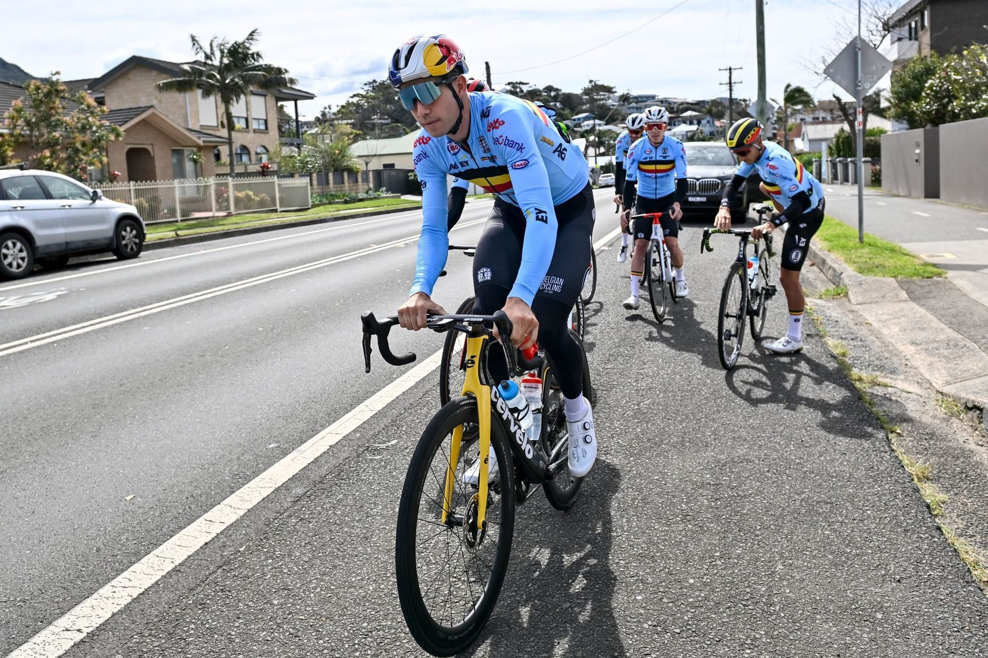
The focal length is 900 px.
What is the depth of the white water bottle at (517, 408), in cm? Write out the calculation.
Edge pixels: (502, 381), (532, 425)
Physical size ≈ 21.0 cm
Size in pixels = √((532 − 502)² + (425 − 381)²) = 53 px
Distance from the camera = focal length × physical size / size in pixels = 900 × 21.0 / 53 = 356.6 cm
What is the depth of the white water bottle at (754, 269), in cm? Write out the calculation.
Edge pixels: (753, 255), (752, 288)
Physical size ≈ 26.5 cm
Size in pixels = √((753 − 752)² + (288 − 255)²) = 33 px
Distance from the camera = focal length × physical size / size in pixels = 900 × 26.5 / 33 = 722.7 cm
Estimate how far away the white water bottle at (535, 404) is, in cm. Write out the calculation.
Edge pixels: (531, 372), (531, 440)
Physical size ≈ 29.6 cm
Size in pixels = 440 − 372 = 68 px
Distance from the camera = focal length × physical size / size in pixels = 900 × 29.6 / 68 = 391.8 cm
